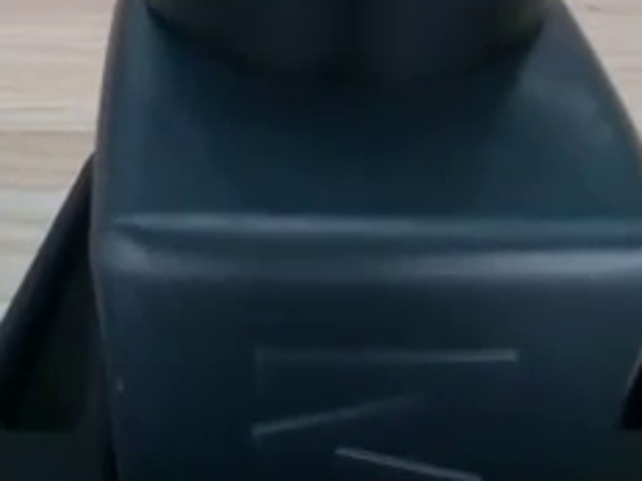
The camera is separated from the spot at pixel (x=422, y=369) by 6 centimeters.
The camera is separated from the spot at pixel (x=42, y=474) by 7 centimeters.
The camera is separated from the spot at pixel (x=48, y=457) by 8 centimeters.
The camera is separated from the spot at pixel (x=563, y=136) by 6 centimeters.
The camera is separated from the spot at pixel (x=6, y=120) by 26 centimeters.
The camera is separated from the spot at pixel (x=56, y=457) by 8 centimeters.
